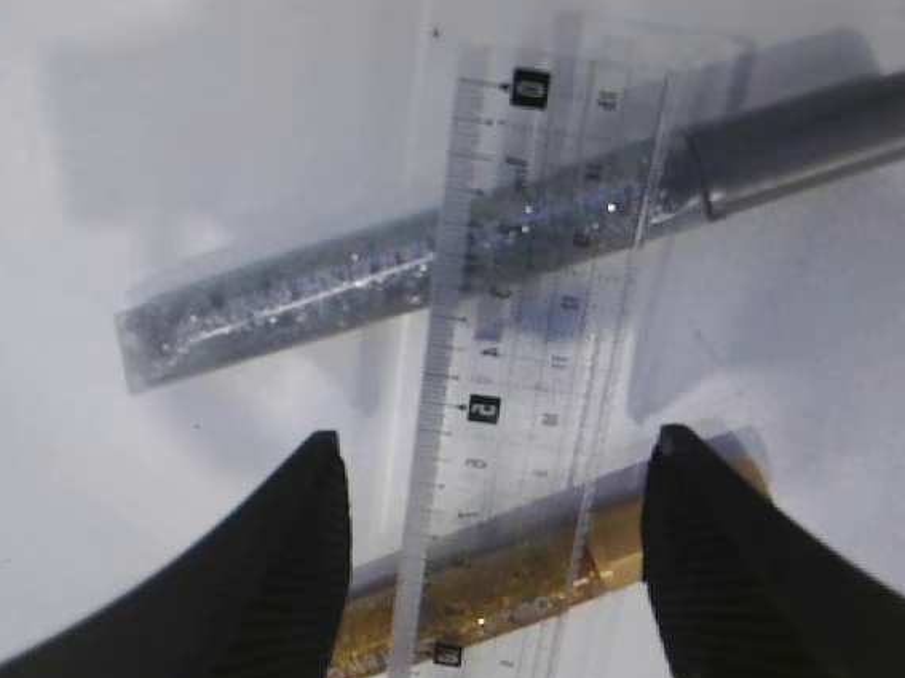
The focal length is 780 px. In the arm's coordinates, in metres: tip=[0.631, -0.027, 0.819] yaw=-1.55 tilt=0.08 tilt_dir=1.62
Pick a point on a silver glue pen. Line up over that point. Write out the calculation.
Silver glue pen: pixel (497, 251)
Spot straight below the gripper: (494, 428)
Gap right in the picture ~ 0.000 m
Gap up in the picture ~ 0.029 m
Picture right, in the arm's axes = (cos(yaw), sin(yaw)) = (cos(-1.55), sin(-1.55)) = (0.021, -1.000)
Picture up, in the arm's axes = (-sin(yaw), cos(yaw)) = (1.000, 0.021)
Move = gap right * picture right + gap up * picture up = 0.000 * (0.021, -1.000) + 0.029 * (1.000, 0.021) = (0.029, 0.001) m
New position = tip + move = (0.631, -0.027) + (0.029, 0.001) = (0.660, -0.026) m
Length of the move = sqrt(0.029**2 + 0.001**2) = 0.029 m
Lined up to begin with (within 0.02 m)? 0.029 >= 0.02, so no
